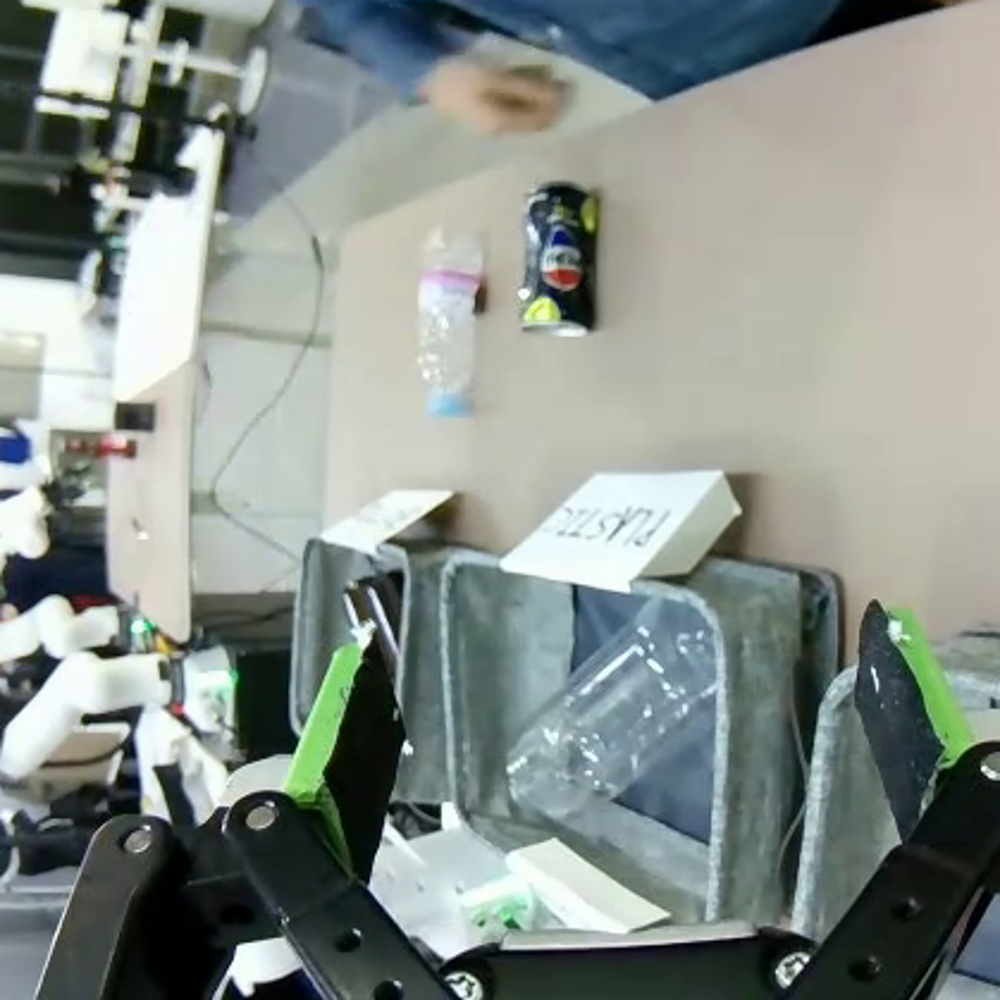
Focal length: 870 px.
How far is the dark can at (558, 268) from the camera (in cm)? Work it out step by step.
Real size ≈ 11.6 cm
Edge pixels: (557, 335), (561, 182)
Size in pixels = sqrt((561 - 557)^2 + (335 - 182)^2) = 153 px
Distance = focal length * real size / size in pixels = 870 * 11.6 / 153 = 66.0 cm
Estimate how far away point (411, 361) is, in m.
0.895
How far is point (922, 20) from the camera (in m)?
0.436
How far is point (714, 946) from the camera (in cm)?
7.9
